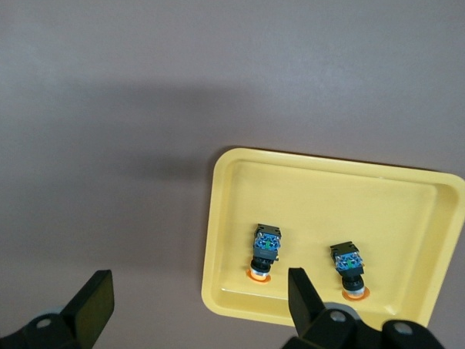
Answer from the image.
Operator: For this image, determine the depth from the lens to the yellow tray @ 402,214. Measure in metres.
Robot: 0.418 metres
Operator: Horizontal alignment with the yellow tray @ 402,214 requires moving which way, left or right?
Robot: right
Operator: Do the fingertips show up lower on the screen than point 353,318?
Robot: no
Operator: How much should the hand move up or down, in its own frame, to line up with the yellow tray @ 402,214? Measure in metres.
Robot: down by 0.039 metres
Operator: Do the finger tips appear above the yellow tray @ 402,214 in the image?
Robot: no
